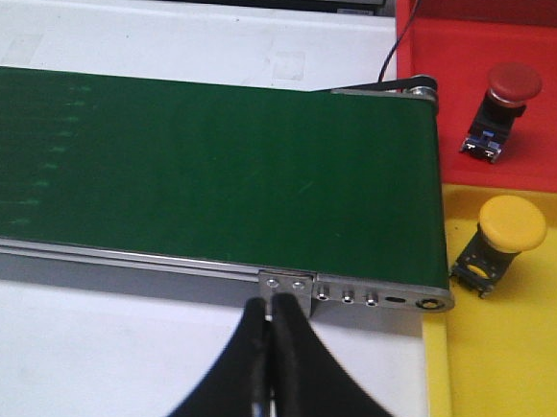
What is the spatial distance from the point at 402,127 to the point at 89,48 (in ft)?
1.126

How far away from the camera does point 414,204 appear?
303 mm

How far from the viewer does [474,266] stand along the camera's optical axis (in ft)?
1.036

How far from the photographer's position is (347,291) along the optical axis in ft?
0.917

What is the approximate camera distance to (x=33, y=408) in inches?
12.11

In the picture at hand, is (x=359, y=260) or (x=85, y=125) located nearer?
(x=359, y=260)

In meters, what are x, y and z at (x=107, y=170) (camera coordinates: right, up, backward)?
(-0.117, 0.026, -0.320)

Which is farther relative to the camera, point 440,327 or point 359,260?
point 440,327

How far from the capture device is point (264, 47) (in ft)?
1.612

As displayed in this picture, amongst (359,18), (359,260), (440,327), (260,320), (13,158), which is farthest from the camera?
(359,18)

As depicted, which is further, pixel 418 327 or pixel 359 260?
pixel 418 327

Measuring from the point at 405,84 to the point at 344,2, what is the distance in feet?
0.684

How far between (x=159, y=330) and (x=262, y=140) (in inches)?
6.02

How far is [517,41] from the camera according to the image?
1.606ft

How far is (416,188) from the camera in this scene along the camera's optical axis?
310 mm

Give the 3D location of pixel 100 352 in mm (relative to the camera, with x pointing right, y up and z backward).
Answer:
(-123, -99, -327)

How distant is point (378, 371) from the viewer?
31.9 centimetres

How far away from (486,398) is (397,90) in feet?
0.732

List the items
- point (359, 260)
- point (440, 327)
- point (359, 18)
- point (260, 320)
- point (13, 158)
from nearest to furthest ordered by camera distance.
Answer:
point (260, 320) → point (359, 260) → point (440, 327) → point (13, 158) → point (359, 18)

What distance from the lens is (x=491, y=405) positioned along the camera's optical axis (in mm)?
305

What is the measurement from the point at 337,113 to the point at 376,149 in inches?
1.62

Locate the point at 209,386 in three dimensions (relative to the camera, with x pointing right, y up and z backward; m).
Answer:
(-0.011, -0.029, -0.077)

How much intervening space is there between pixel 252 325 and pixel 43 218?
249mm
